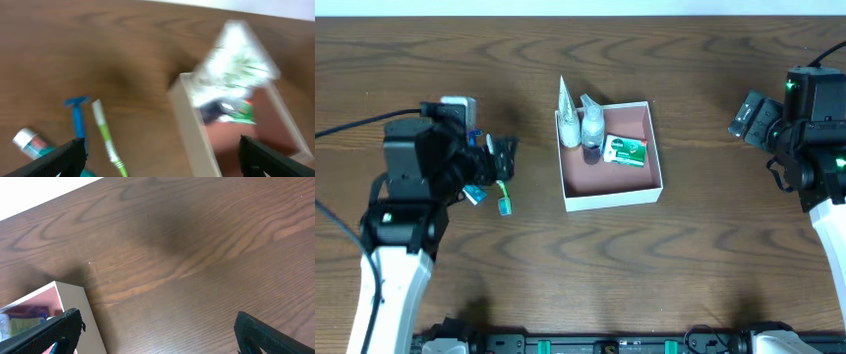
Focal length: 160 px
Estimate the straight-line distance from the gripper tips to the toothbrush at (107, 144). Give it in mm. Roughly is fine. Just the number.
225
